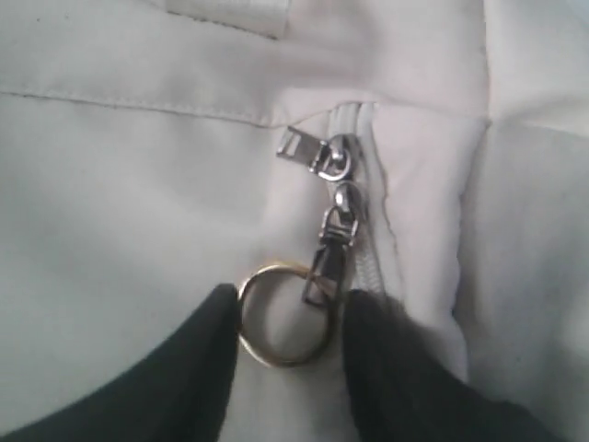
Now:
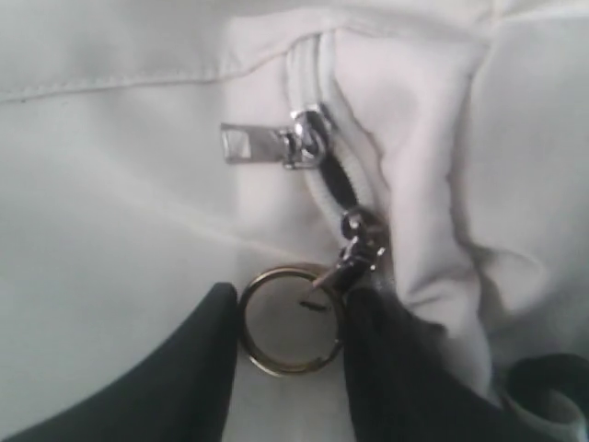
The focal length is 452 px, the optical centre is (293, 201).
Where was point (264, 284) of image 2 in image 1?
moved
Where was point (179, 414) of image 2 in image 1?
on the gripper
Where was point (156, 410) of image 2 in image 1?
on the gripper
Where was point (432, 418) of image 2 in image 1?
on the gripper
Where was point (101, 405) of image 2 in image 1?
on the gripper
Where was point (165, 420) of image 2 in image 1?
on the gripper
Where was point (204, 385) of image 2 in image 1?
on the gripper
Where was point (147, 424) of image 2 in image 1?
on the gripper
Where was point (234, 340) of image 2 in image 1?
on the gripper
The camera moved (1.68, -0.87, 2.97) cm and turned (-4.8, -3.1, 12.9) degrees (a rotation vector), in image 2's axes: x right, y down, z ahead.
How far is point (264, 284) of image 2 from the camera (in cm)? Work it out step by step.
In image 1: it moved, so can't triangulate
Depth: about 11.7 cm
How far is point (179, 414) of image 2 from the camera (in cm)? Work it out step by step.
In image 1: it moves with the camera, so can't triangulate
Depth: about 6.3 cm
